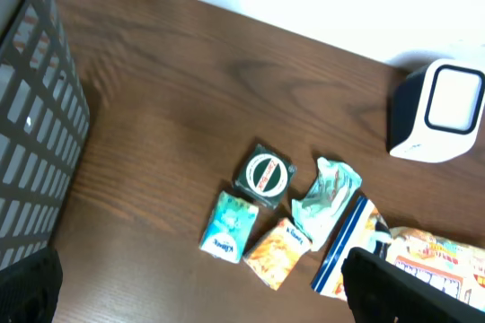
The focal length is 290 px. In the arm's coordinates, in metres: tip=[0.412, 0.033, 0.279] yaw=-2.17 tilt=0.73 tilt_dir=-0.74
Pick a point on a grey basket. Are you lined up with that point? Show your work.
Grey basket: pixel (1, 112)
Where the gripper would land if lowered vertically: (169, 245)
Offset right in the image ≈ -0.104 m
Offset up in the image ≈ 0.074 m
Image right, in the arm's axes = (cos(yaw), sin(yaw)) = (cos(-2.17), sin(-2.17)) = (-0.564, -0.826)
Image up, in the arm's axes = (-sin(yaw), cos(yaw)) = (0.826, -0.564)
Move = offset right * image right + offset up * image up = -0.104 * (-0.564, -0.826) + 0.074 * (0.826, -0.564) = (0.120, 0.044) m
Goal = tip + move = (0.412, 0.033) + (0.120, 0.044) = (0.532, 0.077) m
Length of the move = sqrt(0.120^2 + 0.044^2) = 0.128 m
Lined up (within 0.02 m)? 0.128 >= 0.02, so no
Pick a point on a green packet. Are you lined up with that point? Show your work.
Green packet: pixel (234, 213)
Where the gripper would land if lowered vertically: (169, 245)
Offset right in the image ≈ 0.076 m
Offset up in the image ≈ 0.039 m
Image right, in the arm's axes = (cos(yaw), sin(yaw)) = (cos(-2.17), sin(-2.17)) = (-0.564, -0.826)
Image up, in the arm's axes = (-sin(yaw), cos(yaw)) = (0.826, -0.564)
Move = offset right * image right + offset up * image up = 0.076 * (-0.564, -0.826) + 0.039 * (0.826, -0.564) = (-0.011, -0.085) m
Goal = tip + move = (0.412, 0.033) + (-0.011, -0.085) = (0.401, -0.052) m
Length of the move = sqrt((-0.011)^2 + (-0.085)^2) = 0.086 m
Lined up (within 0.02 m)? 0.086 >= 0.02, so no
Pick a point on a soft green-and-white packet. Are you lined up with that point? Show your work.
Soft green-and-white packet: pixel (316, 211)
Where the gripper would land if lowered vertically: (169, 245)
Offset right in the image ≈ 0.176 m
Offset up in the image ≈ 0.043 m
Image right, in the arm's axes = (cos(yaw), sin(yaw)) = (cos(-2.17), sin(-2.17)) = (-0.564, -0.826)
Image up, in the arm's axes = (-sin(yaw), cos(yaw)) = (0.826, -0.564)
Move = offset right * image right + offset up * image up = 0.176 * (-0.564, -0.826) + 0.043 * (0.826, -0.564) = (-0.064, -0.170) m
Goal = tip + move = (0.412, 0.033) + (-0.064, -0.170) = (0.348, -0.137) m
Length of the move = sqrt((-0.064)^2 + (-0.170)^2) = 0.182 m
Lined up (within 0.02 m)? 0.182 >= 0.02, so no
